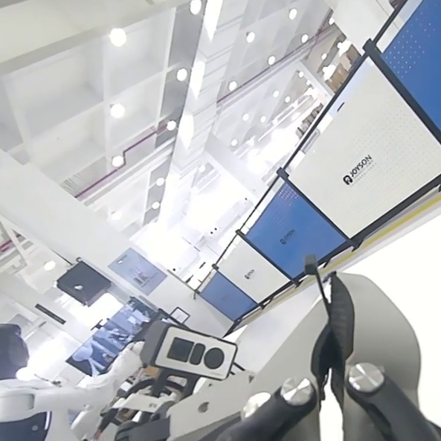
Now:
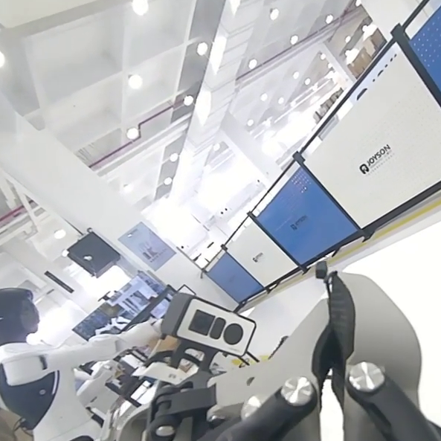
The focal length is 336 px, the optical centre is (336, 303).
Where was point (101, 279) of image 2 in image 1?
[93, 307]
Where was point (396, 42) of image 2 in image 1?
[368, 56]
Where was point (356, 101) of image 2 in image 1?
[336, 114]
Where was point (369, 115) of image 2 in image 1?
[349, 127]
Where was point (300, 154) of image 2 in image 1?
[284, 169]
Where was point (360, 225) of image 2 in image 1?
[348, 235]
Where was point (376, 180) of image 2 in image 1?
[360, 190]
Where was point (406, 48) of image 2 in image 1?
[379, 62]
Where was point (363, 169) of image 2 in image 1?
[346, 180]
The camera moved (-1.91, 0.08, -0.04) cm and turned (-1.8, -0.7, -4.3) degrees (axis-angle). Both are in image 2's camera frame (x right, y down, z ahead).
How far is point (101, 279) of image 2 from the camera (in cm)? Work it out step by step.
Match in image 1: (93, 307)
Lens distortion: too large to triangulate
Depth by eye ≈ 576.9 cm
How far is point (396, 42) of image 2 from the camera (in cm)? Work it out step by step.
Match in image 1: (368, 56)
Lens distortion: small
Corrected for the turn = (368, 56) rotated by (1.8, 0.7, 4.3) degrees = (392, 42)
Disparity in x = 392 - 396 = -4 px, too small to triangulate
Depth by eye ≈ 208.8 cm
